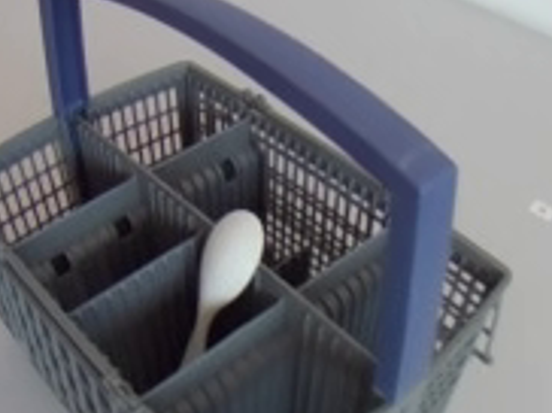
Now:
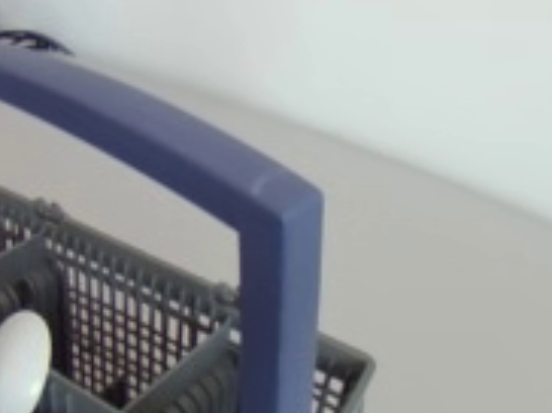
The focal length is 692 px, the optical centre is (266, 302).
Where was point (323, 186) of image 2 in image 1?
[357, 10]
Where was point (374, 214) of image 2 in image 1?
[400, 33]
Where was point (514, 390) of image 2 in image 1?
[495, 181]
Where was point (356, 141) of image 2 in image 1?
out of view
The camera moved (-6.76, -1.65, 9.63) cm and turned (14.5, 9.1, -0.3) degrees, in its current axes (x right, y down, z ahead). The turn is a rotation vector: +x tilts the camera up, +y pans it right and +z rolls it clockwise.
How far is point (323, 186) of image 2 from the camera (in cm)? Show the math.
In image 1: (357, 10)
Lens distortion: too large to triangulate
Depth ≈ 61.7 cm
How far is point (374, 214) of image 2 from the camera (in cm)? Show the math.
In image 1: (400, 33)
Lens distortion: too large to triangulate
Depth ≈ 58.8 cm
